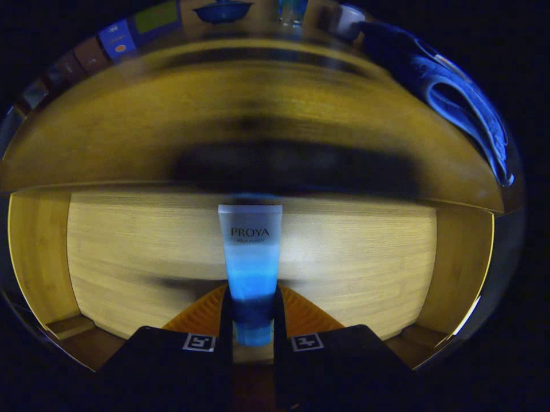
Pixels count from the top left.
Question: I need to know which is nearer the camera, pixel column 149, row 323 or pixel column 201, row 336.
Answer: pixel column 201, row 336

Question: depth of pixel column 113, row 311
Round it.
Answer: 12 cm

Question: camera to pixel column 400, row 250 distance pls
Round it.
Answer: 15 cm

Question: From the camera, how far is pixel column 211, row 300? Round it.
Answer: 11 cm

Question: how about pixel column 124, row 283, is it farther than 5.3 cm from the camera
Answer yes or no.
Answer: yes

Question: i need the depth for pixel column 238, row 317
Round it.
Answer: 11 cm

